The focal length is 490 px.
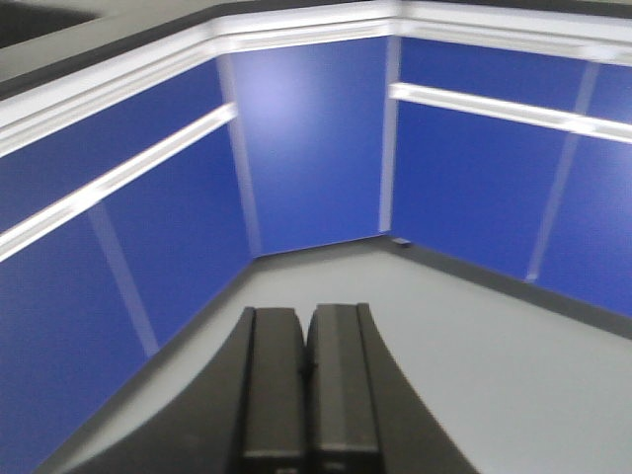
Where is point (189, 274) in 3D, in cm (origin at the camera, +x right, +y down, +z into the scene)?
(-26.5, 13.5, 111.5)

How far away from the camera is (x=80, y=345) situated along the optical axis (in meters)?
0.91

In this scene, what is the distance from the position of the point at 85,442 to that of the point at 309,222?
709 mm

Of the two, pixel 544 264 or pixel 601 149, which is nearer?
pixel 601 149

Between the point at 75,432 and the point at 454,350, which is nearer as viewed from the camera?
the point at 75,432

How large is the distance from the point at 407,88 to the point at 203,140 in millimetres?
462

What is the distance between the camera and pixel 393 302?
50.44 inches

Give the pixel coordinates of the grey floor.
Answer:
(494, 356)

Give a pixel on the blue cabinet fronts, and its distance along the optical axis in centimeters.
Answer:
(316, 138), 114.7 centimeters

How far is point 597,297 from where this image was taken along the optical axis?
1141 mm

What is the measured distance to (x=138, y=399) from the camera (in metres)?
1.12

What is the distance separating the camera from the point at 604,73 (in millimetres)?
880

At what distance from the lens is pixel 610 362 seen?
1117mm

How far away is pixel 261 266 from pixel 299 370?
1.33 m

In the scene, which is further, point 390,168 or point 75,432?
point 390,168

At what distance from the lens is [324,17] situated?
99.1cm

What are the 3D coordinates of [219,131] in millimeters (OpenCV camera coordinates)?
(-187, -182, 1065)

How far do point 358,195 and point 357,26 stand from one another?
433 mm

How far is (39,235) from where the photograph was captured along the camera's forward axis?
2.525 feet
